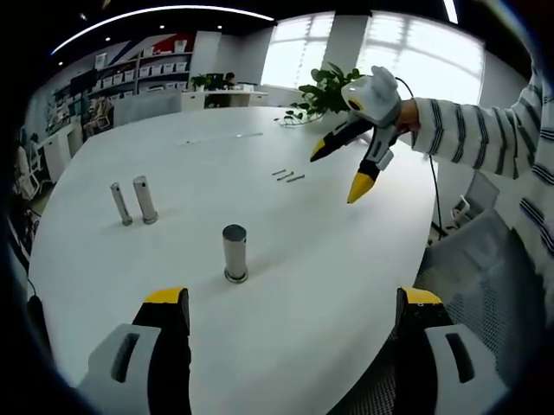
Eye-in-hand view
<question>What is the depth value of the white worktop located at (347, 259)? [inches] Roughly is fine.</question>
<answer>around 9 in</answer>
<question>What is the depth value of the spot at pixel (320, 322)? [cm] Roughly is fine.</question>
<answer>around 15 cm</answer>
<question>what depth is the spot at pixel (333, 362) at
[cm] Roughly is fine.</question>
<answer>around 12 cm</answer>
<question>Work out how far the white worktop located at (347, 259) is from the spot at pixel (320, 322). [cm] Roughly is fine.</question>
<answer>around 10 cm</answer>
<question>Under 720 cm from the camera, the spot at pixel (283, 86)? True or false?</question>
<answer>true</answer>
